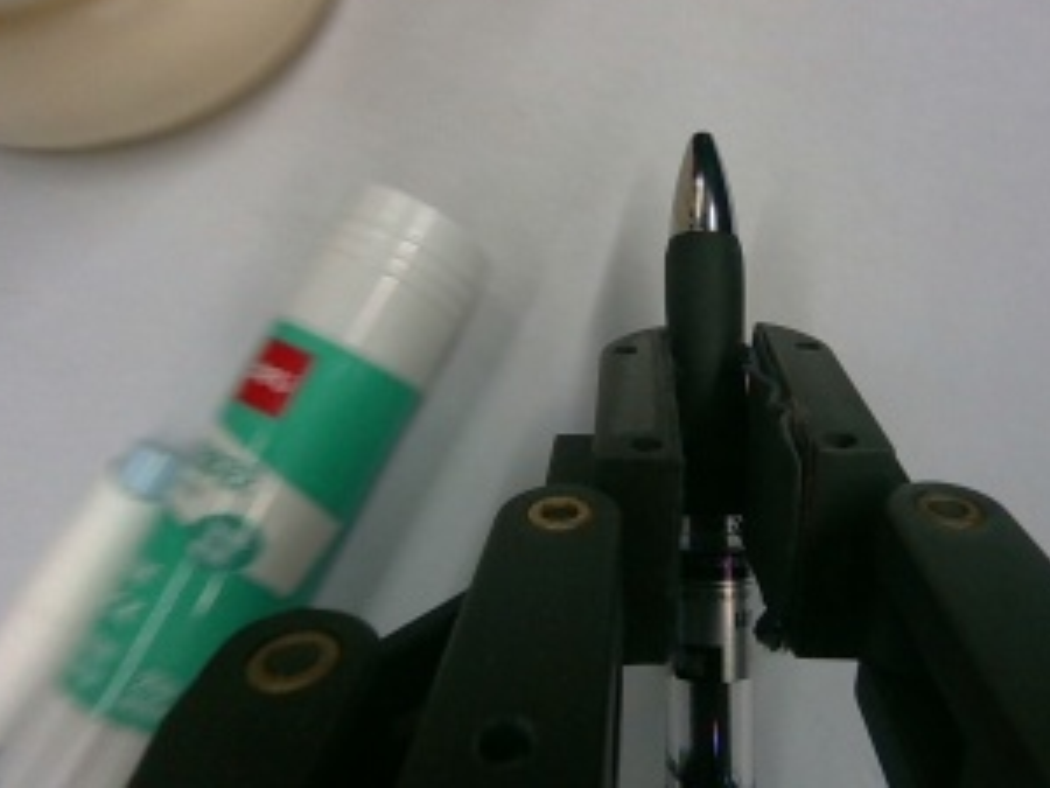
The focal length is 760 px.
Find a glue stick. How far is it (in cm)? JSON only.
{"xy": [264, 499], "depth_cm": 10.6}
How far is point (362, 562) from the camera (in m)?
0.128
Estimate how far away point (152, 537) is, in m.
0.105
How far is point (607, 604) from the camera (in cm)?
6.1
